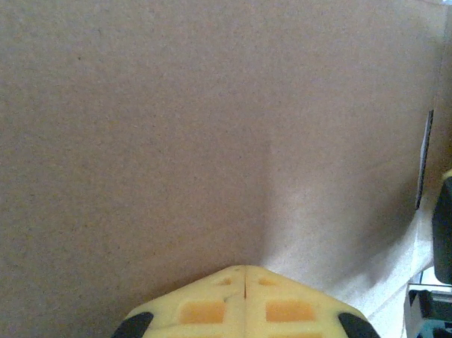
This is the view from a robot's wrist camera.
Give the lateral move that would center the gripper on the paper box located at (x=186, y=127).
From here, 0.014 metres left.
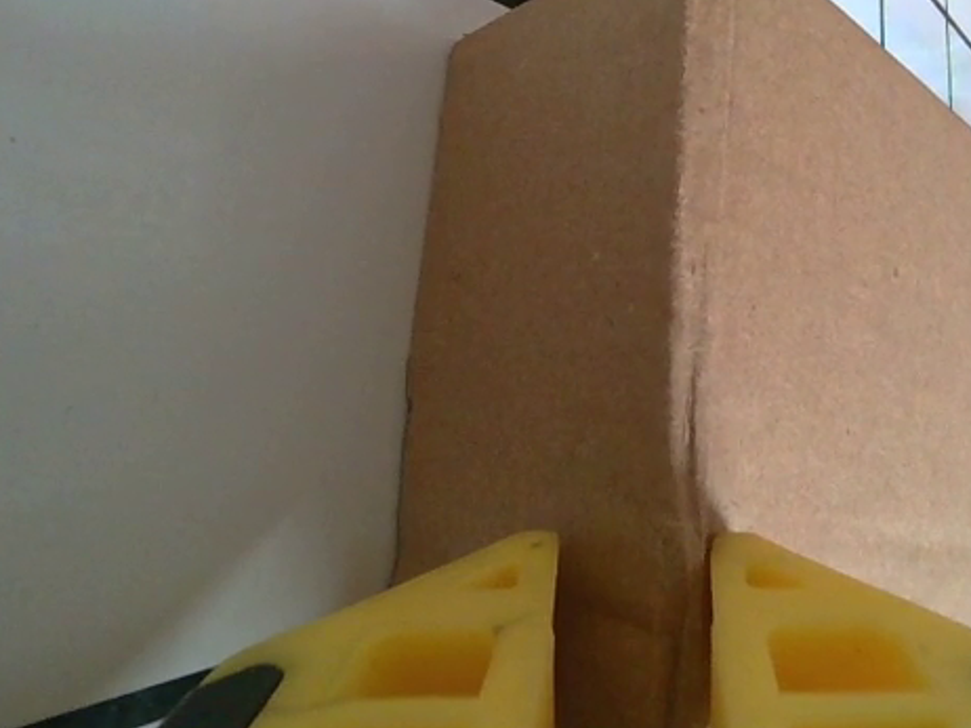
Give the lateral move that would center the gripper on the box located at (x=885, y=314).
From here, 0.041 metres right.
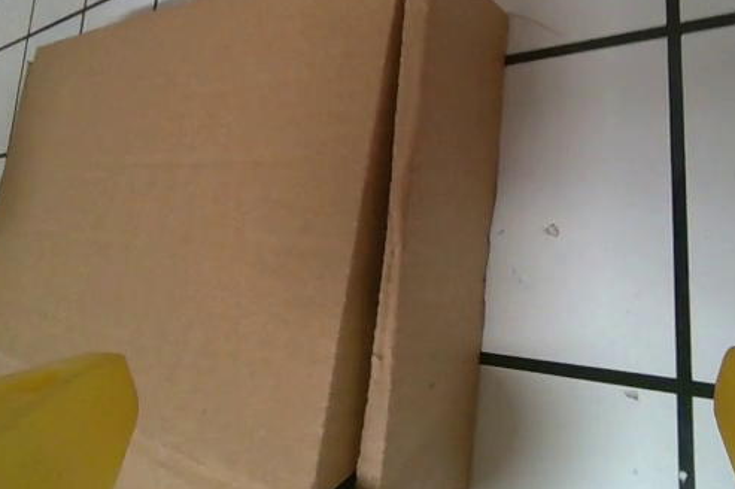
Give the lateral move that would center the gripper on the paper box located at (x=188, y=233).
From here, 0.079 metres left.
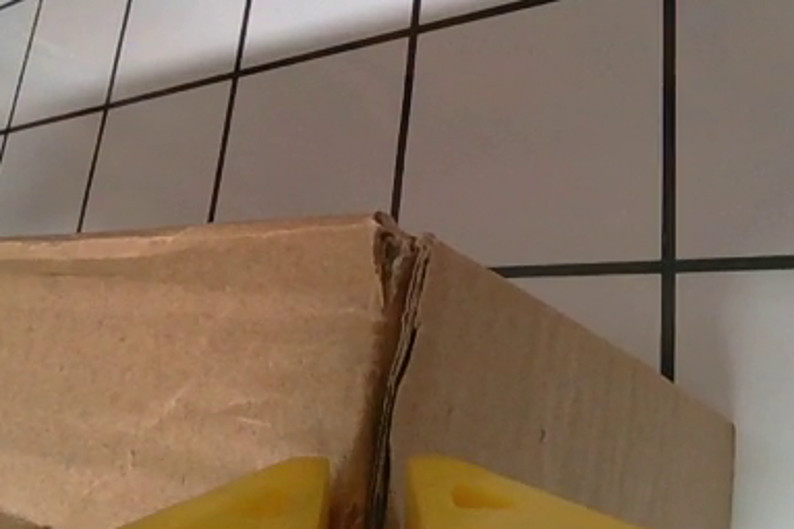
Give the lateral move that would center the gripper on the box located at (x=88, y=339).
From here, 0.045 metres left.
